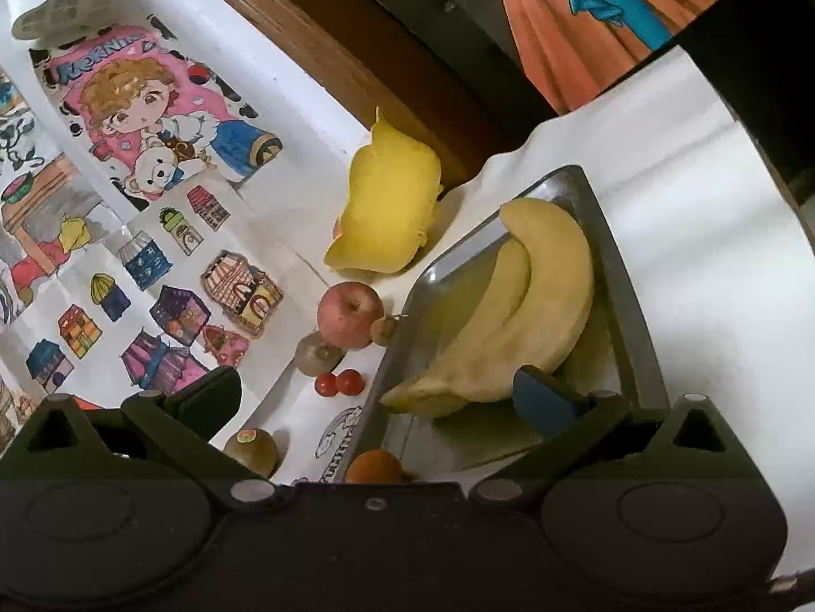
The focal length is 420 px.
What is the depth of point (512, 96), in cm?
74.8
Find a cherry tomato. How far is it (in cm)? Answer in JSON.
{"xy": [351, 384], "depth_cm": 36.6}
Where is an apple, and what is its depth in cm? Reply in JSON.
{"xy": [351, 305], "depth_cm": 43.0}
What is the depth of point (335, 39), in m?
0.580
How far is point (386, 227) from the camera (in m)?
0.469
